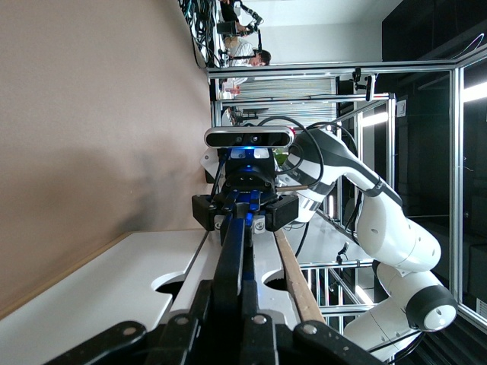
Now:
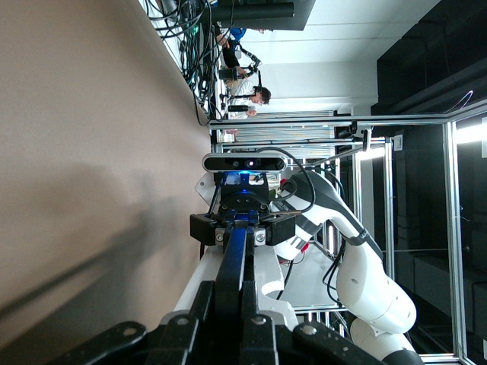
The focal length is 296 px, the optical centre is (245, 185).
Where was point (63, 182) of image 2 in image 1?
[45, 25]
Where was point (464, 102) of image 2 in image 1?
[474, 46]
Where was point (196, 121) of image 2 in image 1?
[194, 62]
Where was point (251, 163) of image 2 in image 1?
moved
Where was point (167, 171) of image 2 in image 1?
[164, 92]
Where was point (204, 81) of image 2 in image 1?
[201, 21]
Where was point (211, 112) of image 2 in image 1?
[210, 58]
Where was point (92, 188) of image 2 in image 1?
[80, 55]
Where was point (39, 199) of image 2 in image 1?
[17, 25]
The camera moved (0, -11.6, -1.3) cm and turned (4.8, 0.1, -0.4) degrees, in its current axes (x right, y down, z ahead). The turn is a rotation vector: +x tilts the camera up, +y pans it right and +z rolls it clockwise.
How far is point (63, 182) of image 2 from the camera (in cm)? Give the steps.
Match in image 1: (45, 25)
Lens distortion: small
Corrected for the turn = (45, 25) rotated by (-4.8, -0.1, 0.4) degrees = (53, 54)
Disparity in y = 54 - 182 = -128 px
Pixels from centre = 54 - 185 = -131 px
Depth = (focal length * move down - pixels from centre * move ahead) / disparity = (296 * (-11.6) - (-131) * (-1.3)) / (-128) = (-3433.6 - 170.3) / (-128) = -3603.9 / (-128) = 28.2 cm
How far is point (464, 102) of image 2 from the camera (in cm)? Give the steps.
Match in image 1: (474, 46)
Lens distortion: small
Corrected for the turn = (474, 46) rotated by (-4.8, -0.1, 0.4) degrees = (466, 77)
Disparity in y = 77 - 102 = -25 px
Pixels from centre = 77 - 185 = -108 px
Depth = (focal length * move down - pixels from centre * move ahead) / disparity = (296 * (-11.6) - (-108) * (-1.3)) / (-25) = (-3433.6 - 140.4) / (-25) = -3574 / (-25) = 143.0 cm
